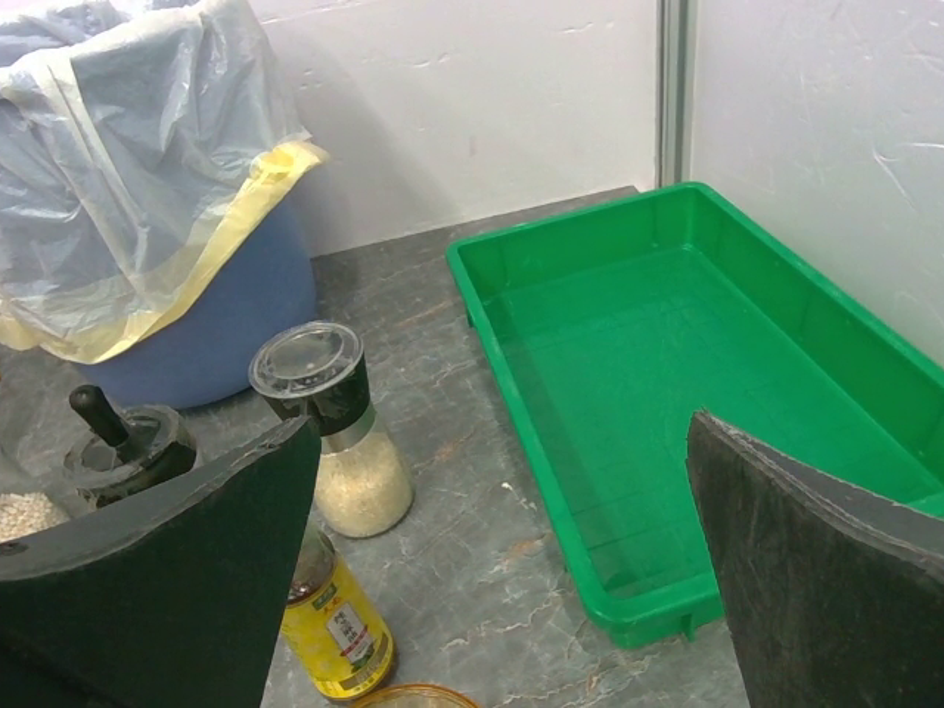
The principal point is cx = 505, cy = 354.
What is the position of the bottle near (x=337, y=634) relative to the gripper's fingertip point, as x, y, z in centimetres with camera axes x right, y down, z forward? (-7.5, 11.0, 14.0)
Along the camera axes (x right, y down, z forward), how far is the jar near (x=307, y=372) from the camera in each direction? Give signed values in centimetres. (-10.4, 0.9, 33.5)
